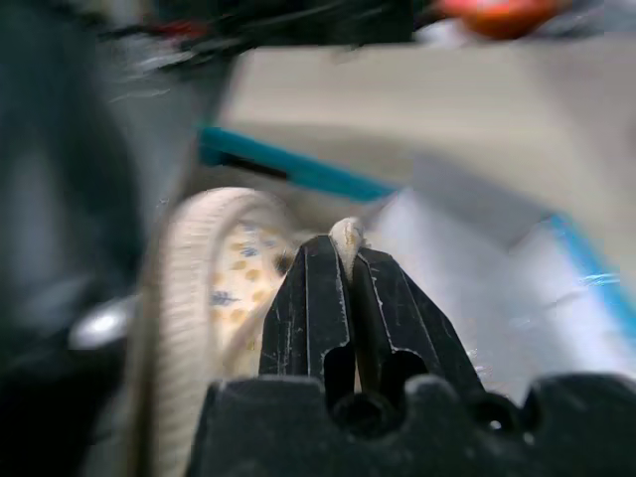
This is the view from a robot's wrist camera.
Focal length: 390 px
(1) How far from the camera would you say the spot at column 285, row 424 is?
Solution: 4.8 cm.
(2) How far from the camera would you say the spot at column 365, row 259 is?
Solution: 8.2 cm.
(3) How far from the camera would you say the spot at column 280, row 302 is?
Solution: 7.1 cm.
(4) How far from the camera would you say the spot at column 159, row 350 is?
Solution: 11.7 cm.
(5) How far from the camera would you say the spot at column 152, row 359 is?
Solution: 11.6 cm.
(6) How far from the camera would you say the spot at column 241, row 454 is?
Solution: 4.5 cm.
